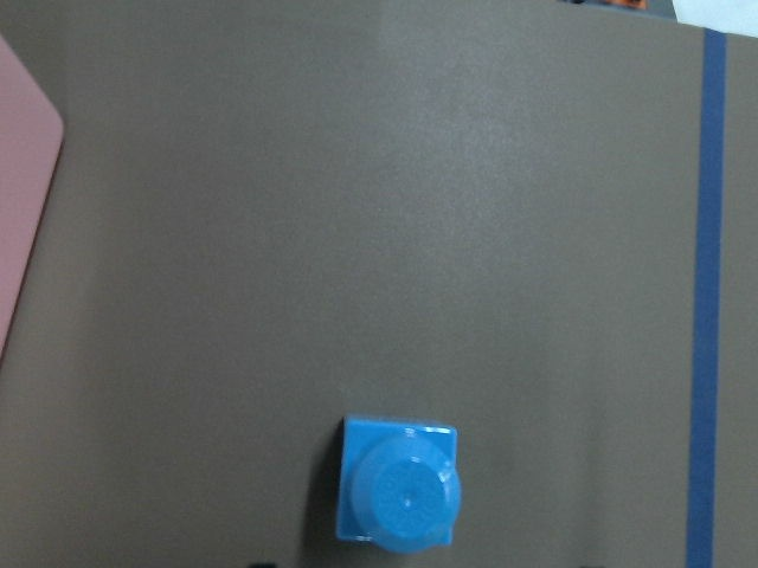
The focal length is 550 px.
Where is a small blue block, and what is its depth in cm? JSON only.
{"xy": [398, 505], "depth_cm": 13.7}
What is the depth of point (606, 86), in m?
0.221
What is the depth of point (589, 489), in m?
0.190
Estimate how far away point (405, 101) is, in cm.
21.2
